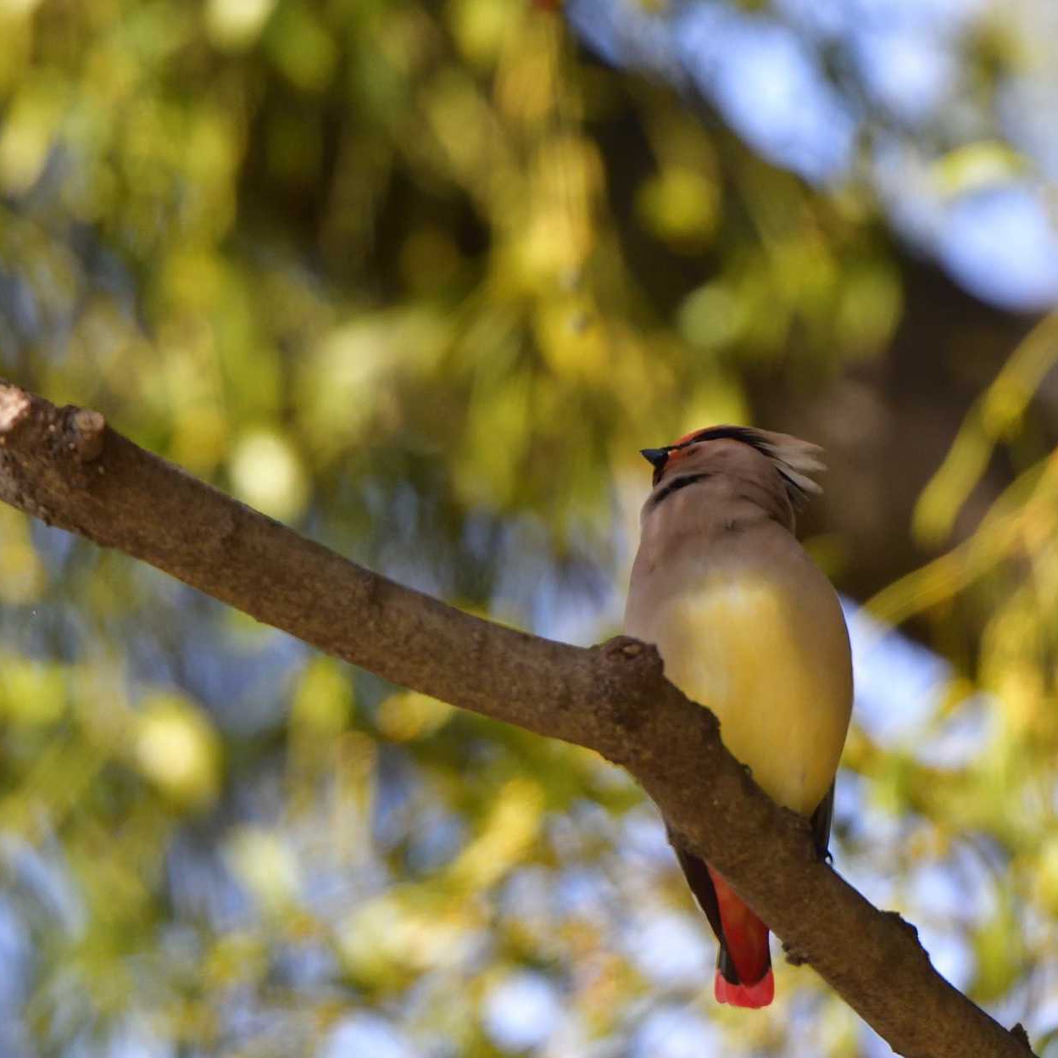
Find out if the bird at 743,644 is farther than 200 cm from the camera
[A] Yes [B] No
Answer:
[B]
In this picture, how far from the camera is the point at 807,691?
[A] 88 cm [B] 34 cm [C] 54 cm [D] 21 cm
Answer:
[A]
Please compute the straight-line distance between the point at 807,691 and the bird at 743,644.
[A] 2 cm [B] 4 cm [C] 7 cm [D] 14 cm
Answer:
[A]
Could you work out the distance between the point at 819,944 and the point at 664,582?
[A] 22 cm [B] 75 cm [C] 40 cm [D] 12 cm
Answer:
[D]
I'd like the distance from the camera to the point at 664,582.
[A] 88 cm [B] 51 cm [C] 30 cm [D] 17 cm
Answer:
[A]
What depth does the camera see the point at 819,944 at?
[A] 149 cm [B] 83 cm
Answer:
[B]
